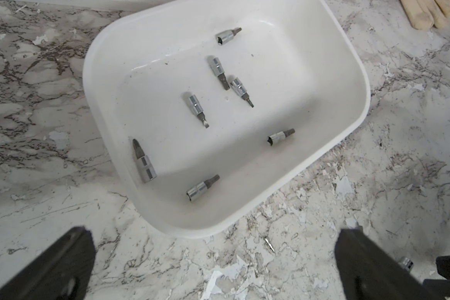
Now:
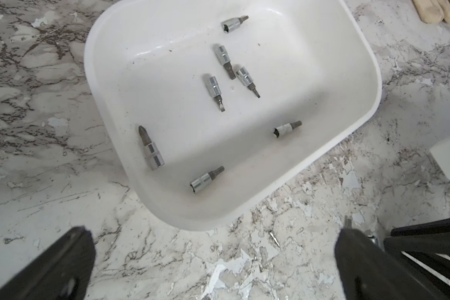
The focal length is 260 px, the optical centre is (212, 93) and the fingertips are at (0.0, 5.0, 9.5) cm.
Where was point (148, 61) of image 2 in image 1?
[144, 75]
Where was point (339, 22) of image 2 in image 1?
[329, 33]
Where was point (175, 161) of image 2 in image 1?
[171, 172]
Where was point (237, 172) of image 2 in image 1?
[232, 180]
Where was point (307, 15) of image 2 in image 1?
[298, 26]
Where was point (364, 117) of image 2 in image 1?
[355, 124]
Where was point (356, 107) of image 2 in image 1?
[347, 115]
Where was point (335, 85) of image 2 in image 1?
[326, 93]
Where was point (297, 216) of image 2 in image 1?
[292, 221]
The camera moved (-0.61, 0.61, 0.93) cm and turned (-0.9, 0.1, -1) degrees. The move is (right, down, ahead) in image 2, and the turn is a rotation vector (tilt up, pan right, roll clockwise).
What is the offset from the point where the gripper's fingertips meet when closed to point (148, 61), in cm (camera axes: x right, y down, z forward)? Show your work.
Match in image 1: (144, 75)
Lens distortion: small
Without the rotation = (144, 75) rotated by (0.9, -0.1, 1) degrees = (144, 70)
Disparity in y = 70 − 61 = 9 px, too small to triangulate
Estimated depth ≈ 24.8 cm
Right of the camera ≈ -6.2 cm
Down from the camera ≈ -2.8 cm
Offset = (right, down, depth) − fingertips = (-6.2, -2.8, 24.8) − (0.0, 5.0, 9.5) = (-6.2, -7.8, 15.3) cm
Is that point where the fingertips would close? no
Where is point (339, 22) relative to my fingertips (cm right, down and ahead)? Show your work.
Match in image 1: (329, 33)
Lens distortion: small
Without the rotation = (329, 33) rotated by (0.9, -0.1, 1) degrees = (330, 31)
Disparity in x = 330 − 339 = -9 px, too small to triangulate
Estimated depth ≈ 27.2 cm
Right of the camera ≈ 13.3 cm
Down from the camera ≈ -6.9 cm
Offset = (right, down, depth) − fingertips = (13.3, -6.9, 27.2) − (0.0, 5.0, 9.5) = (13.3, -11.9, 17.7) cm
Is that point where the fingertips would close? no
